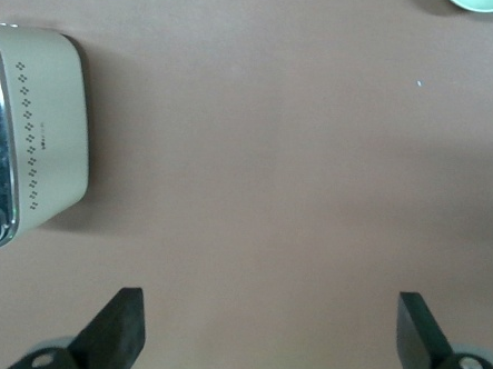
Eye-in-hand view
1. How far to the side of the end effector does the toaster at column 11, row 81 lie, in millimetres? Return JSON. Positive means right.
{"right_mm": -293}
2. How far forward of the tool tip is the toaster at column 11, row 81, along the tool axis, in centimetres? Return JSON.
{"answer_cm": 30}
